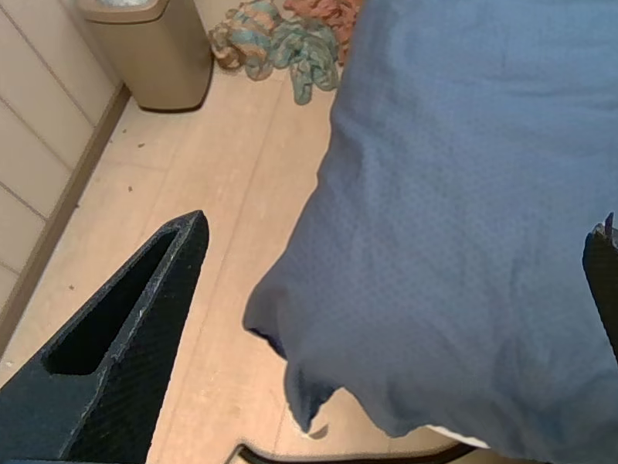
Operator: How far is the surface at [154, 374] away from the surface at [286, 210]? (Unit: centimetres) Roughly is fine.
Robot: 108
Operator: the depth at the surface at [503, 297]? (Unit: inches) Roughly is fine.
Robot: 15
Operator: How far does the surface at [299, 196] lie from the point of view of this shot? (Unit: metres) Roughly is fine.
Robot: 1.19
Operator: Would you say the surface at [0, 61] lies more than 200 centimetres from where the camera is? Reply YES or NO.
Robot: NO
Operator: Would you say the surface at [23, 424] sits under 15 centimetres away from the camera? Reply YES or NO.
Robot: YES
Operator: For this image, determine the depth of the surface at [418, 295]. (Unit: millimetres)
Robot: 404
